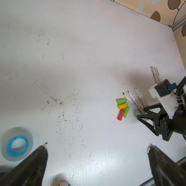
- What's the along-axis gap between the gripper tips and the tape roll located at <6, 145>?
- Approximately 79mm.
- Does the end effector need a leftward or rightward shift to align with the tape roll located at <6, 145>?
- Left.
